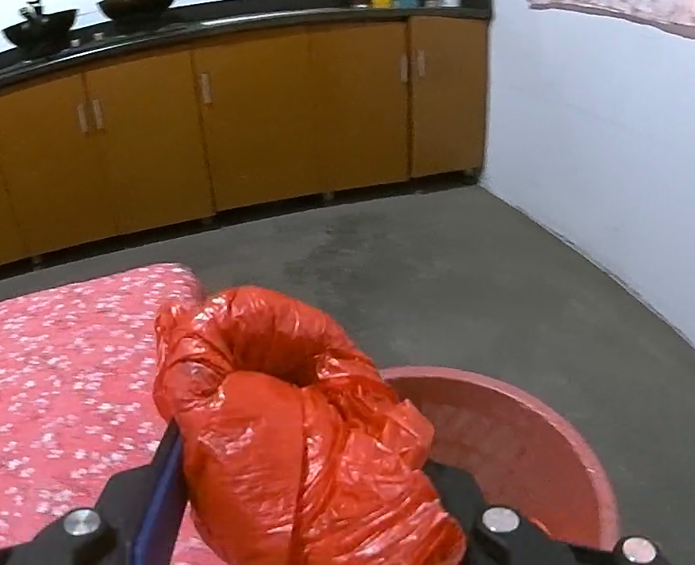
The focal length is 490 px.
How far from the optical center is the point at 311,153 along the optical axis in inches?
70.23

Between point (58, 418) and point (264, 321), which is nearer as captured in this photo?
point (264, 321)

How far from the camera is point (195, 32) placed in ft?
4.64

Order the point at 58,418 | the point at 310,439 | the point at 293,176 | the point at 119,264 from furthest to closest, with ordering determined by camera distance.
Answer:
1. the point at 293,176
2. the point at 119,264
3. the point at 58,418
4. the point at 310,439

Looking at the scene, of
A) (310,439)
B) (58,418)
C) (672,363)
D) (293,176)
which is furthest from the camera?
(293,176)

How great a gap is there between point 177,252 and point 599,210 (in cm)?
146.9

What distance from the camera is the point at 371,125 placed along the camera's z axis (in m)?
1.80

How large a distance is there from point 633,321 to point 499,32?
3.907 ft

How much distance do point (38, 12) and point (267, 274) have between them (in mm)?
1284

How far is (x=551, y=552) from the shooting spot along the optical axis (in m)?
0.07

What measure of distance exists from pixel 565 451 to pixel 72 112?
167.4 cm

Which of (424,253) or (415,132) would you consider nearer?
(424,253)

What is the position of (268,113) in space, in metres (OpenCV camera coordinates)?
(-0.270, -0.603, 1.649)

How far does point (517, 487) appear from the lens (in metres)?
0.40

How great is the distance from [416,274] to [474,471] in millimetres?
1089

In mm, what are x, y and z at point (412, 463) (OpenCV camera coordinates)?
(13, 35, 91)

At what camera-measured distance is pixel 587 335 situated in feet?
4.03

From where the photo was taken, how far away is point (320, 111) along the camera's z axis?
1709mm

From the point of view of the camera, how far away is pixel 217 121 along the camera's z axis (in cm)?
159.8

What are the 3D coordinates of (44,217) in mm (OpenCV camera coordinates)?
(-1100, -254, 1525)

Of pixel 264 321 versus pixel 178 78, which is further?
pixel 178 78

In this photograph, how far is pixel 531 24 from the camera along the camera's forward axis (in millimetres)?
1505

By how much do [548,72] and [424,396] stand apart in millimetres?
1516
